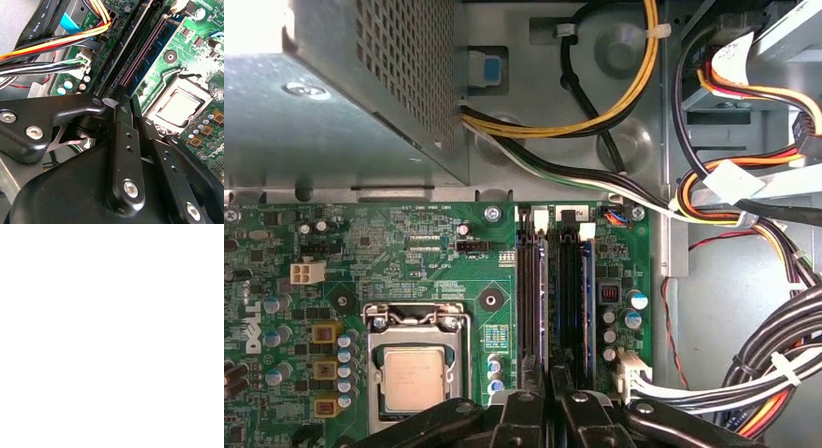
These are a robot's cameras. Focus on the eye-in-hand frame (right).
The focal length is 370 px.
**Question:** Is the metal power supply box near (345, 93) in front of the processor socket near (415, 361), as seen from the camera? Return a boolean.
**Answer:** true

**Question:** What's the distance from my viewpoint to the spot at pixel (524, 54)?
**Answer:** 196 mm

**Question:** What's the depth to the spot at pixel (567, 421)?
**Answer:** 91 mm

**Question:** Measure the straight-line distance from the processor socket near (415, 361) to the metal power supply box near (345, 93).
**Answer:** 150 mm

